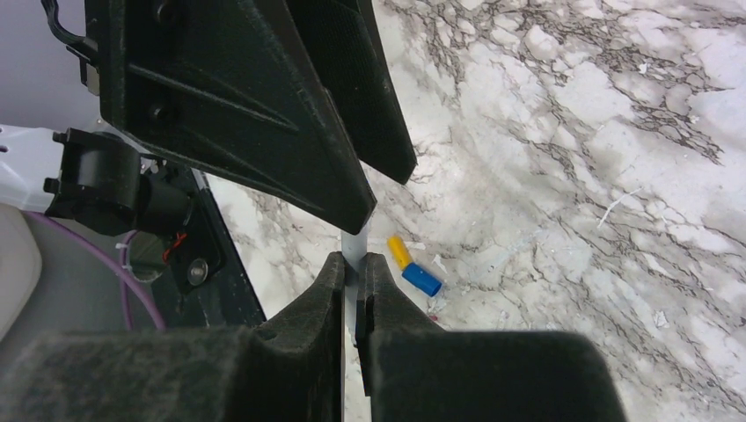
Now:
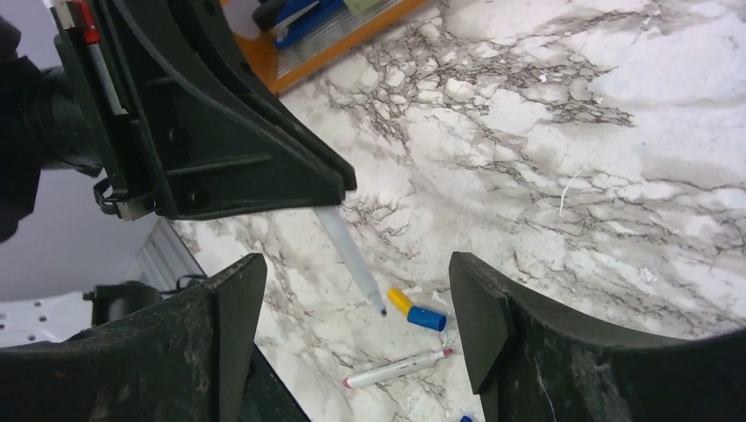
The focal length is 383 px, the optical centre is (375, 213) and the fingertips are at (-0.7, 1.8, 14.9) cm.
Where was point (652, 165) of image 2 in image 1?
[718, 213]
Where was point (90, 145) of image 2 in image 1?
out of view
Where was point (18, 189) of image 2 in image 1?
out of view
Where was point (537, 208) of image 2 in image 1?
[577, 211]
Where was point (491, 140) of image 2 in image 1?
[556, 117]
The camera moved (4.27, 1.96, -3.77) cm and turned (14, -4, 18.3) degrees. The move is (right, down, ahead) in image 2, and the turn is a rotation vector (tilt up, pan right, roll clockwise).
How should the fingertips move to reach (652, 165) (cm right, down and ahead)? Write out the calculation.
Match in image 1: (718, 213)
Lens distortion: small
With the camera's turn undone = (718, 213) rotated by (-14, 4, -18.3) degrees = (763, 189)
Shift in x = 763 − 652 = 111 px
Pixels from centre = 763 − 375 = 388 px
Depth = (focal length × move right − pixels from centre × move ahead) ÷ shift = (383 × 4.27 − 388 × (-3.77)) ÷ 111 = (1635.41 − (-1462.76)) ÷ 111 = 3098.17 ÷ 111 = 27.9 cm
Right of the camera ≈ 20.4 cm
Down from the camera ≈ -3.5 cm
From the fingertips = (right, down, depth) − fingertips = (20.4, -3.5, 27.9) − (-0.7, 1.8, 14.9) = (21.1, -5.3, 13.0) cm
Between the fingers? no
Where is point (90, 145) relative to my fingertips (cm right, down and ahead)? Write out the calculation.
Match in image 1: out of view, so can't triangulate
Estimated depth ≈ 18.5 cm
Right of the camera ≈ -14.0 cm
Down from the camera ≈ -3.3 cm
From the fingertips = (right, down, depth) − fingertips = (-14.0, -3.3, 18.5) − (-0.7, 1.8, 14.9) = (-13.3, -5.1, 3.6) cm
Between the fingers? no
